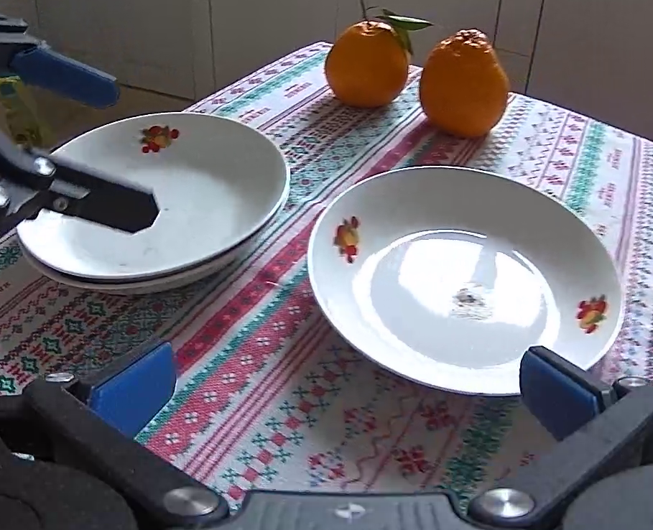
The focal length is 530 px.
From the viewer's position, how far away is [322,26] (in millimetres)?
1178

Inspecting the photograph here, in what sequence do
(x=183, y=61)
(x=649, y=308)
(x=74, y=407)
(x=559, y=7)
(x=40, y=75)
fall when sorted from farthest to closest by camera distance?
(x=183, y=61), (x=559, y=7), (x=649, y=308), (x=40, y=75), (x=74, y=407)

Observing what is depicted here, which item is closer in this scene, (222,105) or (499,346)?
(499,346)

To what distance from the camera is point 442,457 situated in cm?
23.7

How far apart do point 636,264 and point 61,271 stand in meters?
0.373

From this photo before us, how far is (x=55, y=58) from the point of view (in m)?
0.221

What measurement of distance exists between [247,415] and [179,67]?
4.699 feet

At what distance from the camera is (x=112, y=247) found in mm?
325

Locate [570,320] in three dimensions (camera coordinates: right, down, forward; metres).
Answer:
(0.141, 0.034, 0.288)

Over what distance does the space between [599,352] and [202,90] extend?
1440 millimetres

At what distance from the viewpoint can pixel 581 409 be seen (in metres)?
0.097

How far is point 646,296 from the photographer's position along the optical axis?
0.314m

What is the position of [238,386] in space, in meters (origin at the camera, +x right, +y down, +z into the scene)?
(-0.045, 0.061, 0.264)

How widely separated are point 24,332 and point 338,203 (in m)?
0.208

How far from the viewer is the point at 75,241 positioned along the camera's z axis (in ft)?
1.059

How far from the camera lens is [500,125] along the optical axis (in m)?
0.480

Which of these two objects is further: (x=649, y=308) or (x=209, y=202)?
(x=209, y=202)

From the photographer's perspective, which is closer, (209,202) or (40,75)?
(40,75)

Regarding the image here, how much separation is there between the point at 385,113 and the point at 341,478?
1.177 ft

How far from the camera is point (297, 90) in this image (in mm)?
518

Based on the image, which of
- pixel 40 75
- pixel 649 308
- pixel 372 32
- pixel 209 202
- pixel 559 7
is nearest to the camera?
pixel 40 75

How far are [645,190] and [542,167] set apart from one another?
0.100 metres

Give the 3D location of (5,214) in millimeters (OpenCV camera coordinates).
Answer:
(-87, -12, 125)
